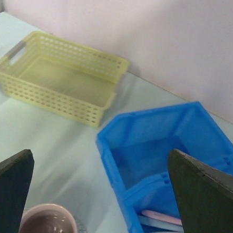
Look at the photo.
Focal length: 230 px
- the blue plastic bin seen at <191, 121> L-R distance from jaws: 0.21 m right
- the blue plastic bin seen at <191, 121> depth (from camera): 0.52 m
